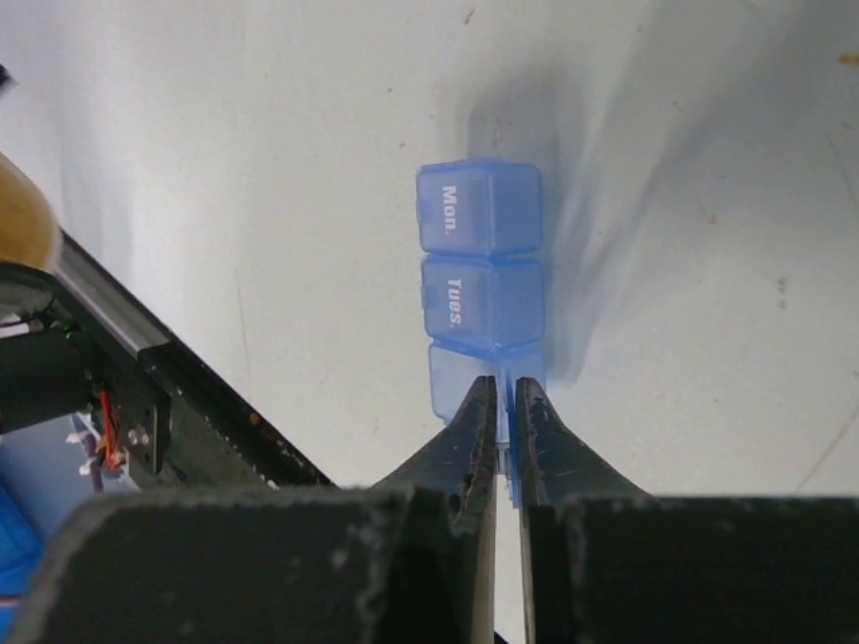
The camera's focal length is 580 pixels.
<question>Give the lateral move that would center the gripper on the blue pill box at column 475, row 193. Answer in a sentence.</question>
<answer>It comes to 0.4 in left.</answer>
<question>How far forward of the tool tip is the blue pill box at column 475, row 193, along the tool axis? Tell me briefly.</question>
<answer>Approximately 2.0 in.</answer>
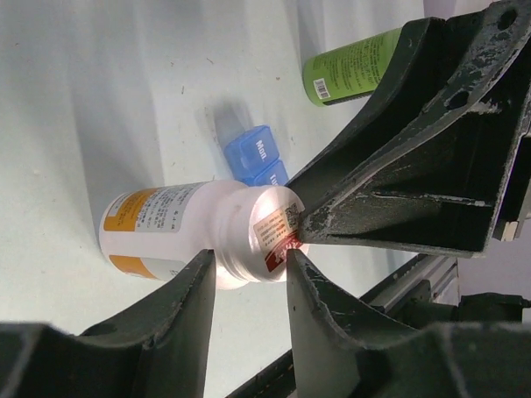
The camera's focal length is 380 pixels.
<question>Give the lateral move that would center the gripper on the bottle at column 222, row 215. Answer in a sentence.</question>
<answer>It comes to 0.4 in left.</answer>
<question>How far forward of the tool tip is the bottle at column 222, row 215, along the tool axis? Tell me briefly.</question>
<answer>Approximately 0.5 in.</answer>
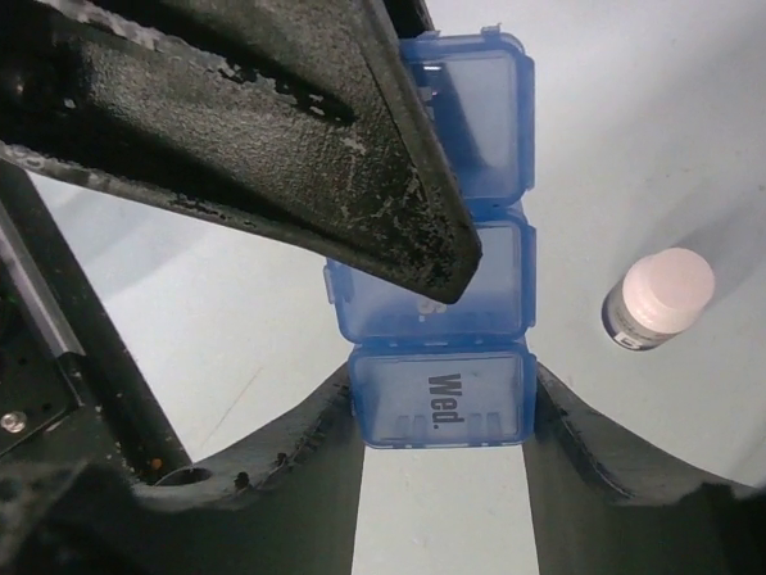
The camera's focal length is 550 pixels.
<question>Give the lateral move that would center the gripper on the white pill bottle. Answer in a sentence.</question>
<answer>It comes to 4.6 in right.</answer>
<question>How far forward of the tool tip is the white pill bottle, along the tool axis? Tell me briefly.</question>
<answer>Approximately 4.7 in.</answer>
